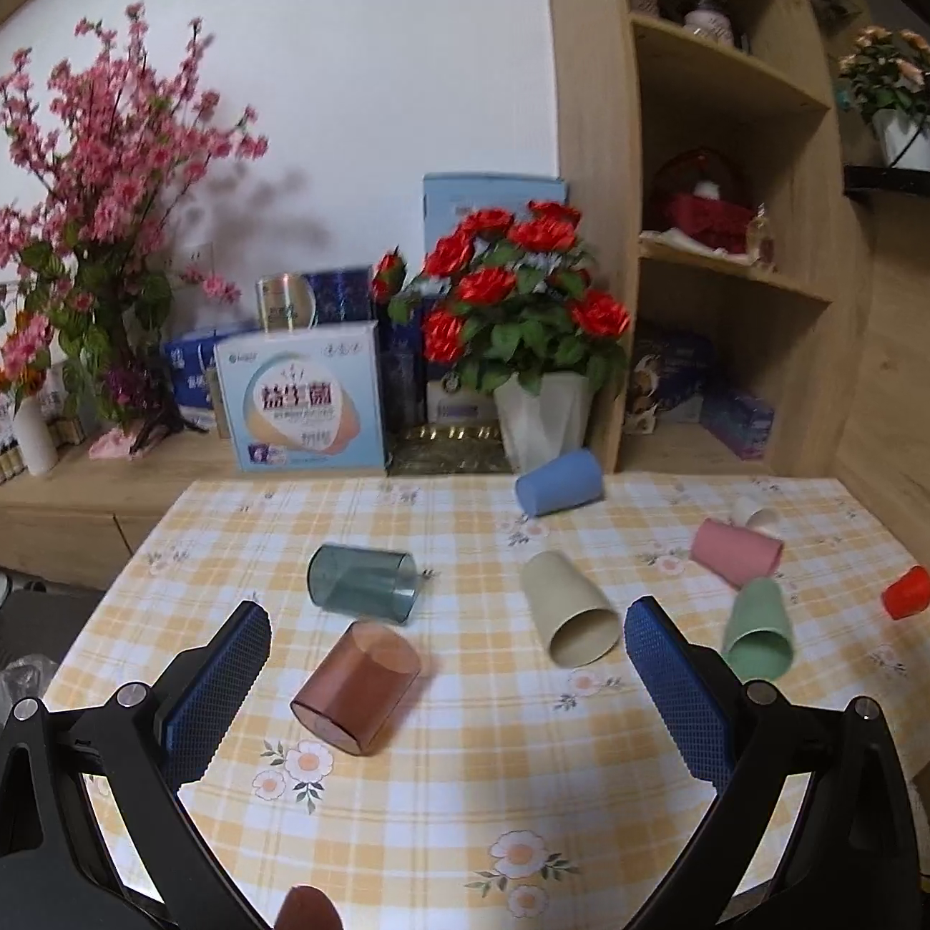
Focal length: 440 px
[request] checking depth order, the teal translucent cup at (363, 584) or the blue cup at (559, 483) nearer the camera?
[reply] The teal translucent cup.
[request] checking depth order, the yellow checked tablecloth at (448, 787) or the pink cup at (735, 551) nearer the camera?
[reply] The yellow checked tablecloth.
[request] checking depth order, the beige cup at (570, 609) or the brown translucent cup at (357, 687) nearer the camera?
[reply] The brown translucent cup.
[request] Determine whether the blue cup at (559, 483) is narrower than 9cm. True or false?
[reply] True.
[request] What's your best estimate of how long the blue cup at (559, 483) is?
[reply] Approximately 12.2cm.
